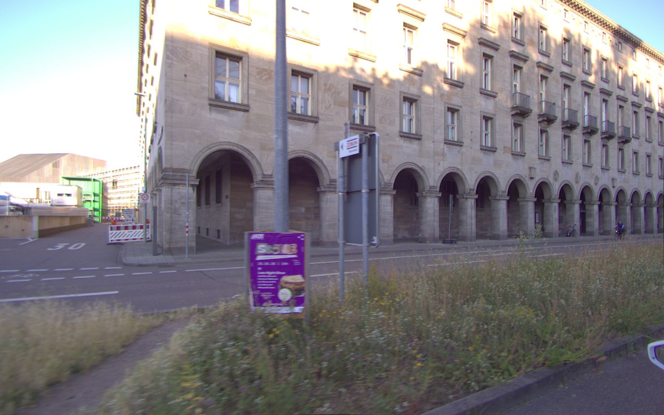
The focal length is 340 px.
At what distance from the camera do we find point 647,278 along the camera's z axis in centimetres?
534

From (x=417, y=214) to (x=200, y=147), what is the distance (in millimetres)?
13483

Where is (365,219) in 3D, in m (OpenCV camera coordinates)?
(0.43, 0.13, 4.76)

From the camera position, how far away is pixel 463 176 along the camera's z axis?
75.8 feet

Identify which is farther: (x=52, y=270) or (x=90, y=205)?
(x=90, y=205)

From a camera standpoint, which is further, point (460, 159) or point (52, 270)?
point (460, 159)

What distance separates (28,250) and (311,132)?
13.3 metres

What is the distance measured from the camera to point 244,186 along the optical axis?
1895 centimetres

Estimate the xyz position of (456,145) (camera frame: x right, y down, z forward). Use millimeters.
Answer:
(8175, -4143, 22815)

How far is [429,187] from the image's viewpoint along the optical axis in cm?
2146

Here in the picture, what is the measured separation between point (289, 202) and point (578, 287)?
1661cm

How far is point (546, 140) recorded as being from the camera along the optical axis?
28.5 meters

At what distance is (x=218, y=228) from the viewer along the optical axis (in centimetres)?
2062

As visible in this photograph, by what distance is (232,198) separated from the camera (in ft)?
61.0

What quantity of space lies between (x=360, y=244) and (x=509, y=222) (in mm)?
31427

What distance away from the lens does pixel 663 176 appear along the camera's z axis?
42.5 meters

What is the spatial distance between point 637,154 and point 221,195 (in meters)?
45.1

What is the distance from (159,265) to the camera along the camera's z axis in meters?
10.9

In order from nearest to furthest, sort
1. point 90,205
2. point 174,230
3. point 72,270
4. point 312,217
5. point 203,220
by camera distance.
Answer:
point 72,270 → point 174,230 → point 312,217 → point 203,220 → point 90,205

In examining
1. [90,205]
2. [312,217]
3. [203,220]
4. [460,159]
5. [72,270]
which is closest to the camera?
[72,270]

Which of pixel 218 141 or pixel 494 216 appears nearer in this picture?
pixel 218 141

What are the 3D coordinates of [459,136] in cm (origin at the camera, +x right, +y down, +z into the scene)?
(839, -476, 2293)

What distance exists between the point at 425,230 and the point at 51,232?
26.5 meters
